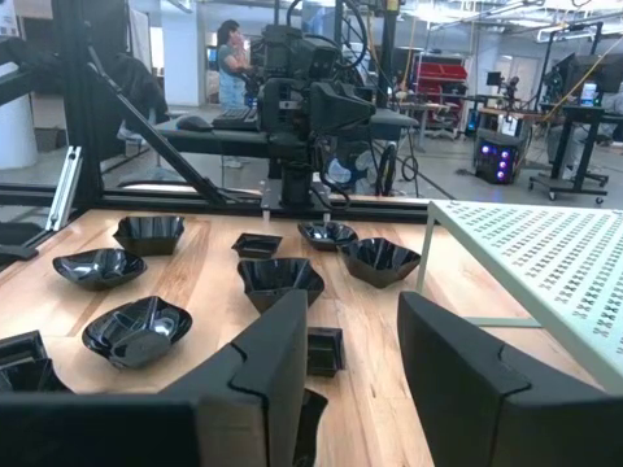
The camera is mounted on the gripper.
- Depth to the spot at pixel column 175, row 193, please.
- 78.6 cm
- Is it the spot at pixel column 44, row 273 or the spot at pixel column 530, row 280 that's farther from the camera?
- the spot at pixel column 44, row 273
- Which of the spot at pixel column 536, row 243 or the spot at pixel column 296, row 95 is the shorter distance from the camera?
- the spot at pixel column 536, row 243
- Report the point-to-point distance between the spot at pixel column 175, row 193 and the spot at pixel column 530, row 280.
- 66.6 cm
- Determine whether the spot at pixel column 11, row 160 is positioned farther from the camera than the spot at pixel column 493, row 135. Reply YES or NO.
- NO
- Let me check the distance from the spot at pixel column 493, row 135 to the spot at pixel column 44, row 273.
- 447.8 cm
